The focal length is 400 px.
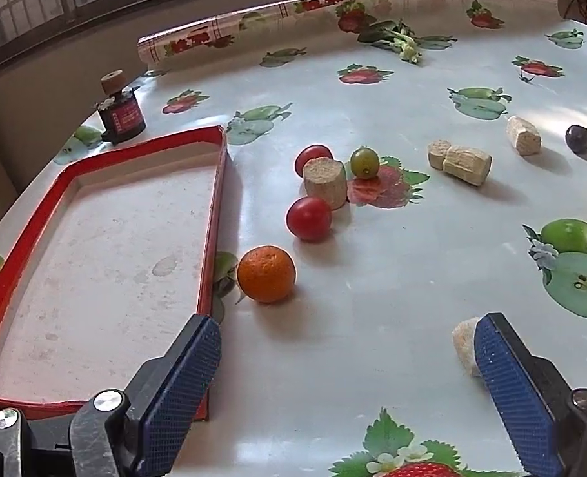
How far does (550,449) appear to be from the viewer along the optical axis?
5.9 cm

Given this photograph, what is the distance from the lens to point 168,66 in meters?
0.684

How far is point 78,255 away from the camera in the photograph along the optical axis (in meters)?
0.329

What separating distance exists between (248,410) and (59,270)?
0.232 meters

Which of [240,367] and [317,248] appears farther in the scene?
[317,248]

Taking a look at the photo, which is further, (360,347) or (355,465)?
(360,347)

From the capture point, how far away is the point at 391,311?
0.232 metres

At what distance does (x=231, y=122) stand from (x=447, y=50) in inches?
14.56

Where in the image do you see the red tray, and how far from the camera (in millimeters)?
[19, 253], 313 millimeters

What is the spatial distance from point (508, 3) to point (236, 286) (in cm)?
79.2

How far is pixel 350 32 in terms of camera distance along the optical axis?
2.226 feet

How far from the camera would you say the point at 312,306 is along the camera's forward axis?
0.810ft

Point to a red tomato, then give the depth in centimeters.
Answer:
[309,218], 27.5 centimeters

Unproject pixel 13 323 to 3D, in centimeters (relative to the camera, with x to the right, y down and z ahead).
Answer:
(-24.6, 7.7, 27.8)

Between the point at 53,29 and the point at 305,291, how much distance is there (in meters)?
1.955

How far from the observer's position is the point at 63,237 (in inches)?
14.11

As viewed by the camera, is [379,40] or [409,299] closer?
[409,299]

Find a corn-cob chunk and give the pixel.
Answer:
(325,184)

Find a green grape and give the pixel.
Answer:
(365, 162)

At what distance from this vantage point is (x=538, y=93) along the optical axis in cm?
40.1

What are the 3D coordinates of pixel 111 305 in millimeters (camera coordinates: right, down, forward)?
(-138, 51, 275)
